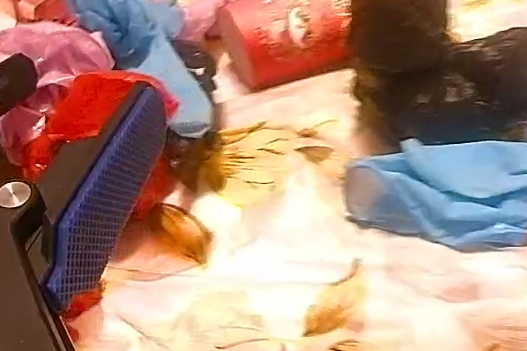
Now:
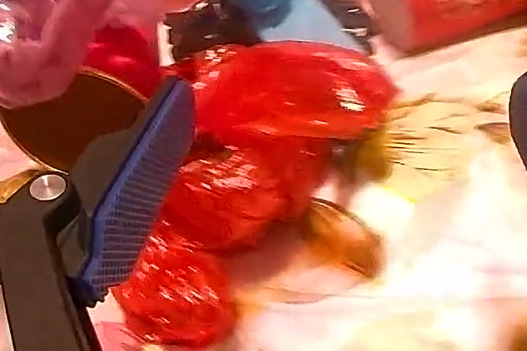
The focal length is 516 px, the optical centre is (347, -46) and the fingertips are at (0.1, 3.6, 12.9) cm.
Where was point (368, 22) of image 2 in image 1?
[212, 64]
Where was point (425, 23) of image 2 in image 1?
[262, 65]
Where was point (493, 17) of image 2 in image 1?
[324, 59]
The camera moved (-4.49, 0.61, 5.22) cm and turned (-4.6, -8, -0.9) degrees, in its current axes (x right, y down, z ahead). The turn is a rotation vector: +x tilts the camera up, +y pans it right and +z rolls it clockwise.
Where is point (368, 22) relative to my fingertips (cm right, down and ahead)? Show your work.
Same point in image 1: (212, 64)
Lens distortion: too large to triangulate
Estimated depth ≈ 22.3 cm
Right of the camera = (x - centre x) · depth / focal length = (368 - 347) · 22.3 / 516 = 0.9 cm
Down from the camera = (y - centre y) · depth / focal length = (22 - (-46)) · 22.3 / 516 = 2.9 cm
From the fingertips = (right, down, depth) - fingertips = (0.9, 2.9, 22.3) - (0.1, 3.6, 12.9) = (0.8, -0.7, 9.4) cm
Between the fingers? no
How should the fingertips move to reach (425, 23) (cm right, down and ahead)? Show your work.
Same point in image 1: (262, 65)
Lens distortion: small
With the camera's turn undone = (262, 65) rotated by (4.6, 8, 0.9) degrees = (334, 20)
Disparity in x = 334 - 425 = -91 px
Pixels from centre = 334 - 347 = -13 px
Depth = (focal length · move right - pixels from centre · move ahead) / disparity = (516 · (-4.49) - (-13) · 5.22) / (-91) = (-2316.84 - (-67.86)) / (-91) = -2248.98 / (-91) = 24.7 cm
Right of the camera = (x - centre x) · depth / focal length = (425 - 347) · 24.7 / 516 = 3.7 cm
Down from the camera = (y - centre y) · depth / focal length = (23 - (-46)) · 24.7 / 516 = 3.3 cm
From the fingertips = (right, down, depth) - fingertips = (3.7, 3.3, 24.7) - (0.1, 3.6, 12.9) = (3.6, -0.3, 11.8) cm
Between the fingers? no
